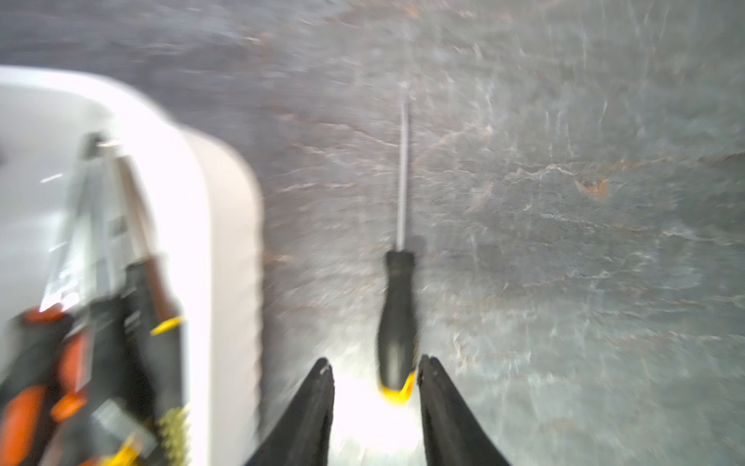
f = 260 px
Operator: Jaw opening for the black-and-yellow handle at pixel (397, 332)? (in cm) Answer in a sentence.
Robot: A gripper closing on the black-and-yellow handle at pixel (397, 332) needs an opening of about 2.3 centimeters.
Operator: I'm trying to tell which is farther from the camera, the silver shaft at pixel (404, 101) or the black-and-yellow handle at pixel (397, 332). Answer in a sentence.
Robot: Of the pair the silver shaft at pixel (404, 101) and the black-and-yellow handle at pixel (397, 332), the one farther out is the silver shaft.
